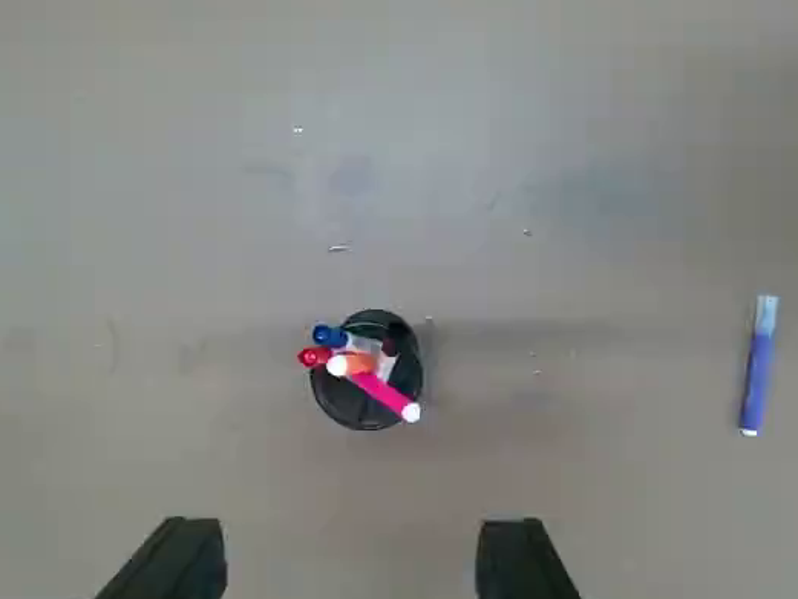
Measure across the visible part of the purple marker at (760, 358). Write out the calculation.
Physical size ≈ 13.3 cm
Edges: (749, 436), (769, 296)
Apparent size = √((769 − 749)² + (436 − 296)²) = 141 px
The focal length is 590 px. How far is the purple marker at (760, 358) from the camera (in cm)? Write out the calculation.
Distance from the camera = focal length × physical size / apparent size = 590 × 13.3 / 141 = 55.7 cm
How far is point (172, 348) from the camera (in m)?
0.570
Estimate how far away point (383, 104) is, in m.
0.521
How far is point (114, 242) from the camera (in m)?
0.553
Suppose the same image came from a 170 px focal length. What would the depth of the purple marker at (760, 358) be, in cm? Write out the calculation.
Distance from the camera = focal length × physical size / apparent size = 170 × 13.3 / 141 = 16.0 cm
